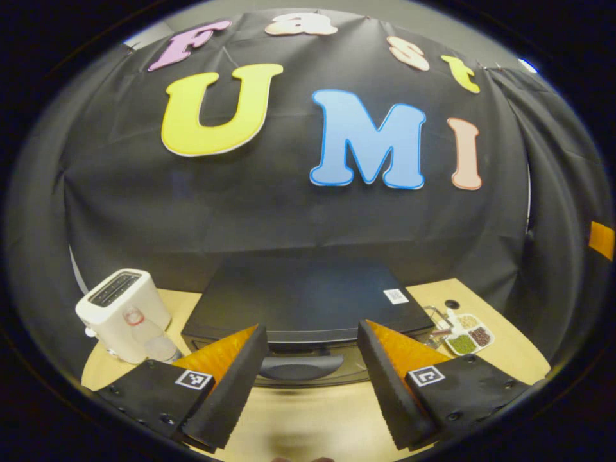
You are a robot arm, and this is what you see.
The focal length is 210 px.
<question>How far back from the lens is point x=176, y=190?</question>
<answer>Around 0.456 metres</answer>
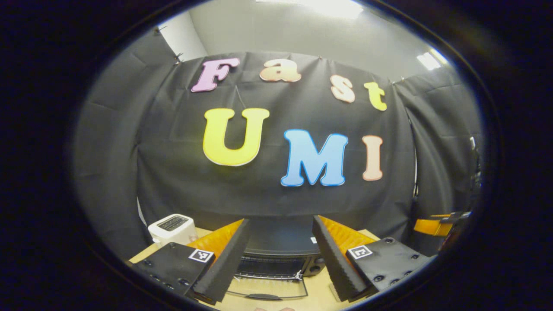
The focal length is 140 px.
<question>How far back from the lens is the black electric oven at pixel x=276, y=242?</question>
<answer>Around 0.374 metres</answer>
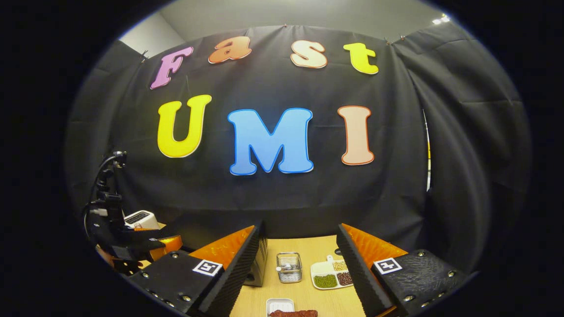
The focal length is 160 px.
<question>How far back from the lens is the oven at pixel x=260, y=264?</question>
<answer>Around 0.378 metres</answer>
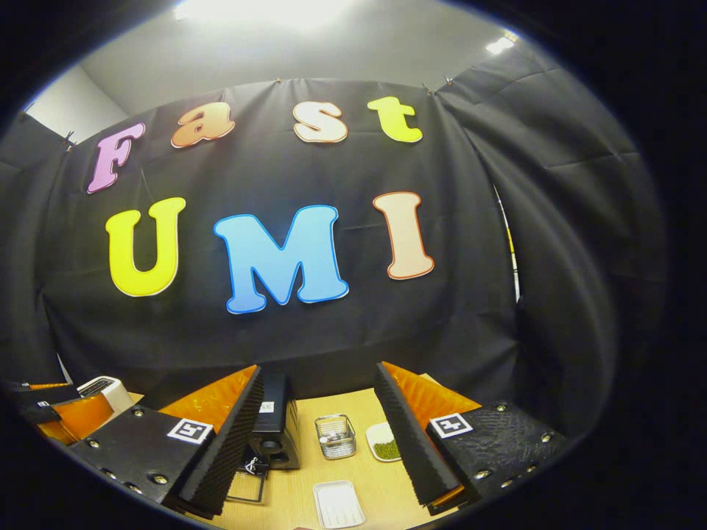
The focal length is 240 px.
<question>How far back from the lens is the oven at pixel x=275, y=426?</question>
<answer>Around 0.287 metres</answer>
